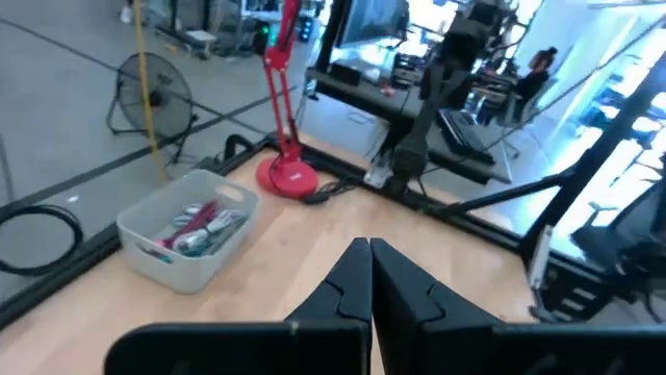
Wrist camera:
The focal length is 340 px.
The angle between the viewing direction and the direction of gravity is 59°.
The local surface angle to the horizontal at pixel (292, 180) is 3°.
